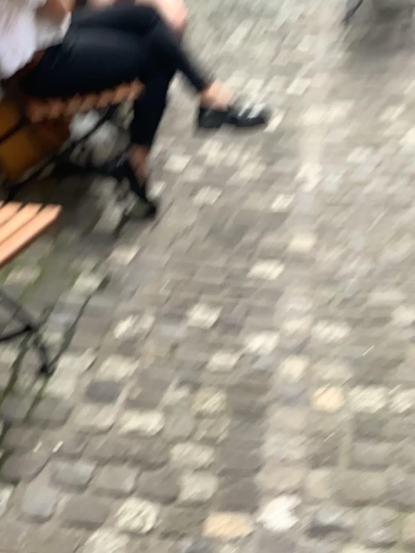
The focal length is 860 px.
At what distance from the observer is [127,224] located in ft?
10.0

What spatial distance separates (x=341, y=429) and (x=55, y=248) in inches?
48.7

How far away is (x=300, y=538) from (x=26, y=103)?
1765 mm

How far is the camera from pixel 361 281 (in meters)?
2.75

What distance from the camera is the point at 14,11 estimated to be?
277 centimetres

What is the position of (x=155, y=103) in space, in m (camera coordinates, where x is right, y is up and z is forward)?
(-0.18, 0.60, 3.05)

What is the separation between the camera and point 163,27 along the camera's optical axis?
3033 mm

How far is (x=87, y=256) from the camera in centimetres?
285

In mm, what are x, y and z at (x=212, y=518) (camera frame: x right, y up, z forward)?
(10, -525, 1863)

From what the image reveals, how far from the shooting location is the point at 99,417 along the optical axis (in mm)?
2144

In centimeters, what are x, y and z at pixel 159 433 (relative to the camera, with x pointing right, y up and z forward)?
(-12, -38, 210)

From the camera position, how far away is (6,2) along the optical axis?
276cm

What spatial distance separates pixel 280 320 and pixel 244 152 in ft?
4.38

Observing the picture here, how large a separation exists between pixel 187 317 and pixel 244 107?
91cm

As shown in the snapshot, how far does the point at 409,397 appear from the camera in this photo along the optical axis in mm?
2207

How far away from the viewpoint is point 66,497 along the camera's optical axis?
1.90 metres
